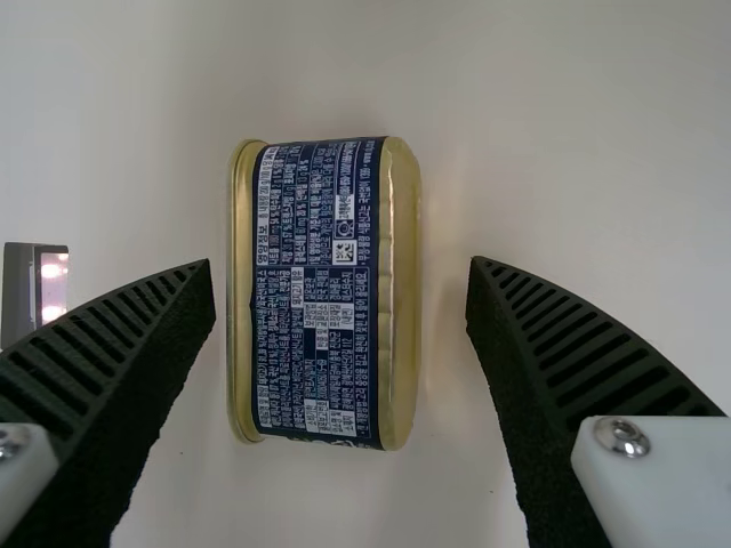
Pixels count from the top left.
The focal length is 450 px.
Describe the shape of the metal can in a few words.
Rectangular with rounded corners
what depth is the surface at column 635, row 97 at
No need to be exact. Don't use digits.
Six inches.
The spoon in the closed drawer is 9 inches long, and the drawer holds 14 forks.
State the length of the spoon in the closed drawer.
The spoon in the closed drawer is 9 inches long.
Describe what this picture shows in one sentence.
A gold-coloured metal can with a dark blue printed label lies on a white surface between two black ribbed gripper fingers.
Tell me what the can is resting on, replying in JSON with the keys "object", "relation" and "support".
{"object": "can", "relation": "on", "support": "white surface"}
